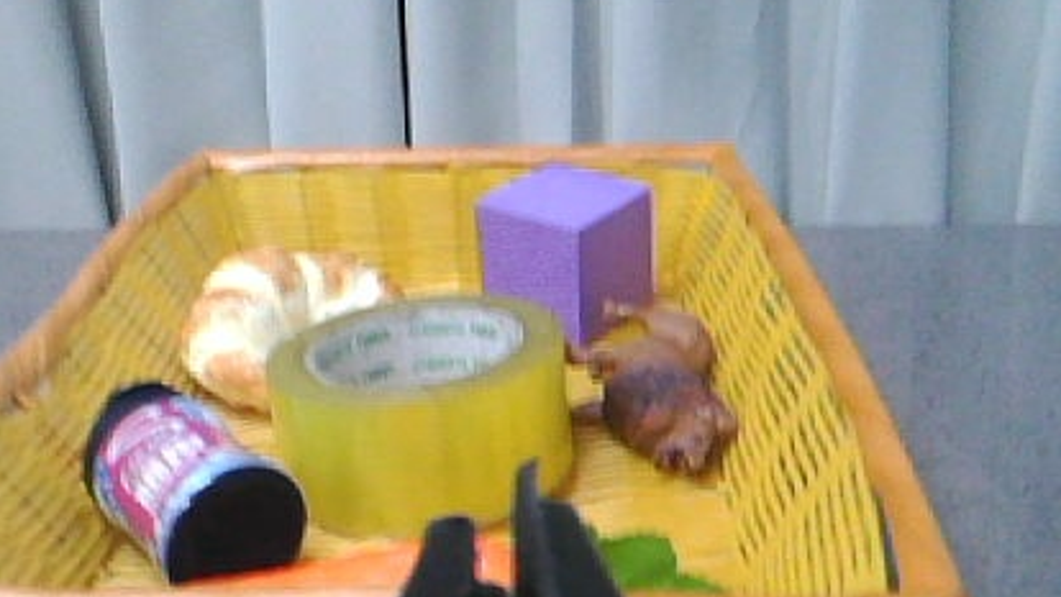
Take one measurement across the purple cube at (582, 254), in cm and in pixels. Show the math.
Real size ≈ 7.9 cm
Opposite edges: (483, 254), (652, 254)
Size in pixels = 652 - 483 = 169 px
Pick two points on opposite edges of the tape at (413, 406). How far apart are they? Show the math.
Real size ≈ 10.2 cm
Opposite edges: (275, 429), (566, 402)
Size in pixels = sqrt((566 - 275)^2 + (429 - 402)^2) = 292 px
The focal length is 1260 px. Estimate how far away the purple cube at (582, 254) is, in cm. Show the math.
Distance = focal length * real size / size in pixels = 1260 * 7.9 / 169 = 58.9 cm
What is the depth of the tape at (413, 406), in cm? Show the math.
Distance = focal length * real size / size in pixels = 1260 * 10.2 / 292 = 44.0 cm
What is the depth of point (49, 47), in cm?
78.4
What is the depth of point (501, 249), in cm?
58.1
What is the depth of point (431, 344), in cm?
50.4
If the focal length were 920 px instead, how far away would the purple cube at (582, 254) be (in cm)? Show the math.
Distance = focal length * real size / size in pixels = 920 * 7.9 / 169 = 43.0 cm
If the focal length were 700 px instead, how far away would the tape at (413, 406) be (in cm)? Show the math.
Distance = focal length * real size / size in pixels = 700 * 10.2 / 292 = 24.5 cm
